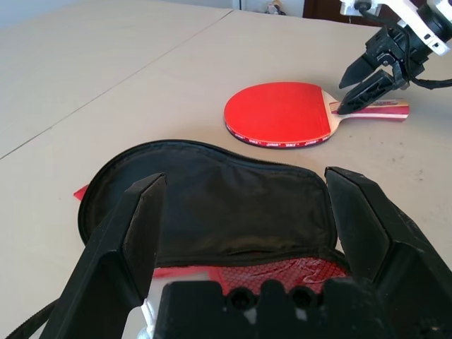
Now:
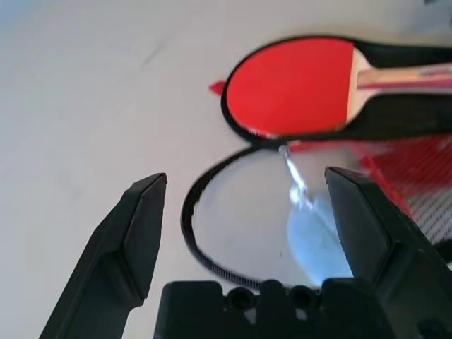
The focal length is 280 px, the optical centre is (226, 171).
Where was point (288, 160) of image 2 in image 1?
hidden
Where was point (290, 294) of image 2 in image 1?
on the gripper
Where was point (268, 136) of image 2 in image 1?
hidden
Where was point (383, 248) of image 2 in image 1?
on the gripper
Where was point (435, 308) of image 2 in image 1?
on the gripper
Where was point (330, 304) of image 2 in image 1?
on the gripper
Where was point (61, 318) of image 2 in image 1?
on the gripper
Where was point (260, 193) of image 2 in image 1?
hidden
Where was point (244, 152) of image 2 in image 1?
hidden
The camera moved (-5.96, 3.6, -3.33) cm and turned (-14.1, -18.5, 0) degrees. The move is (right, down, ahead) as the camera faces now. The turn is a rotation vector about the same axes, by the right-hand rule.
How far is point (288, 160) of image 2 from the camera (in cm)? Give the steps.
In image 1: hidden, so can't triangulate
Depth ≈ 30.4 cm
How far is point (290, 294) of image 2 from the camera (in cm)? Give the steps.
In image 1: it moves with the camera, so can't triangulate
Depth ≈ 6.3 cm
